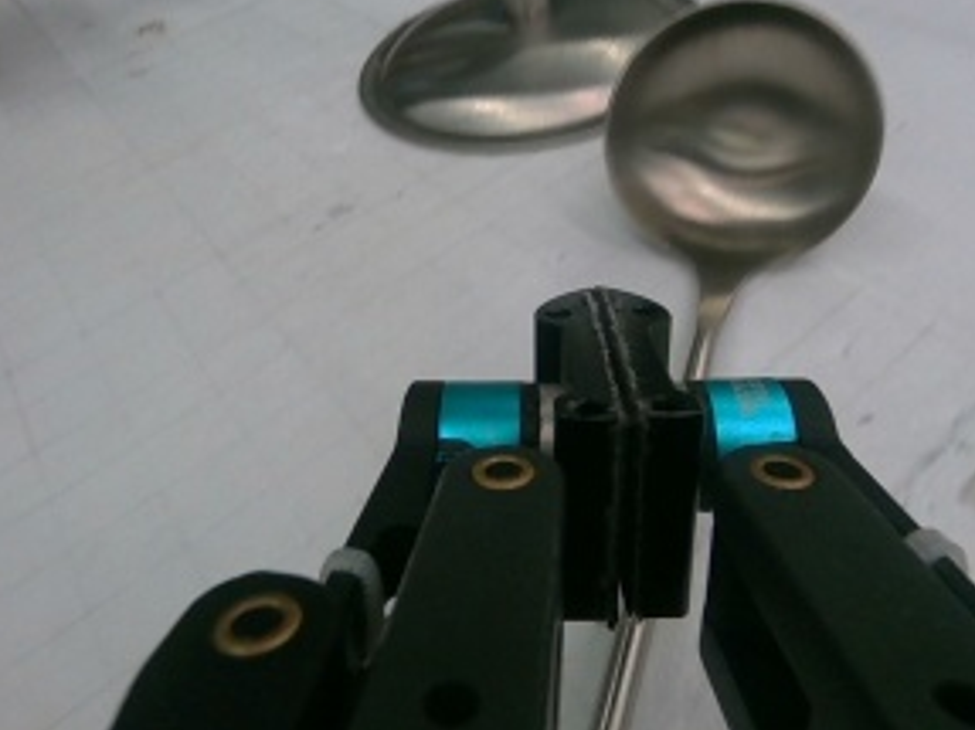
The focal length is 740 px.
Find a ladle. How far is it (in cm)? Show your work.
Position in the image: (745, 120)
Edges: (623, 80), (808, 245)
Size in the image = sqrt((808 - 623)^2 + (245 - 80)^2) = 248 px
True size ≈ 6.6 cm
Distance = focal length * true size / size in the image = 740 * 6.6 / 248 = 19.7 cm
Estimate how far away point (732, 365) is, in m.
0.181
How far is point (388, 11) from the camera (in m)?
0.365
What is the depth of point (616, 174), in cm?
20.4
